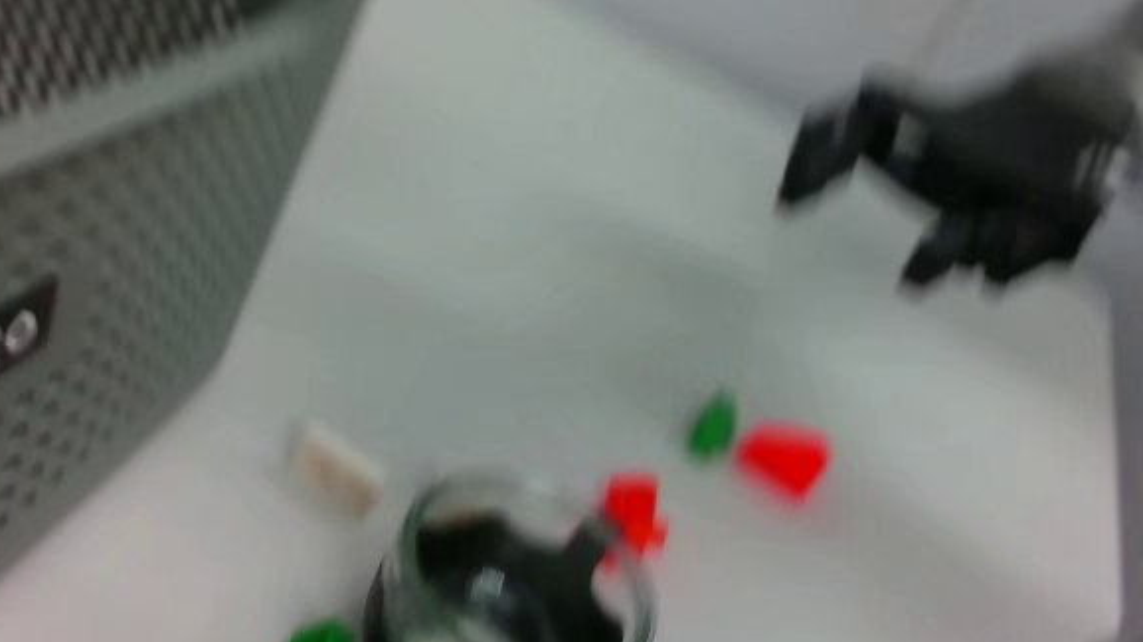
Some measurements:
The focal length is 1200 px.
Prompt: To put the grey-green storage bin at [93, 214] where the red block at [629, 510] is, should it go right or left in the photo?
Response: Right.

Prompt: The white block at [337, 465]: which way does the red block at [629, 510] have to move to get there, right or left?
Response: Left.

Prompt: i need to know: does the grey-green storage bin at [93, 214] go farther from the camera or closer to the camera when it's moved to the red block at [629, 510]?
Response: Farther.

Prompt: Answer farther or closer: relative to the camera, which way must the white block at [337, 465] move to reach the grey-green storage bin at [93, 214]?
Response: Closer.

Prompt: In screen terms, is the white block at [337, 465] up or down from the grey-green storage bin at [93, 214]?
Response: Down.

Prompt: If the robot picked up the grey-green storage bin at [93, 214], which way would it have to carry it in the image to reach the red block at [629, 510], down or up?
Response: Down.

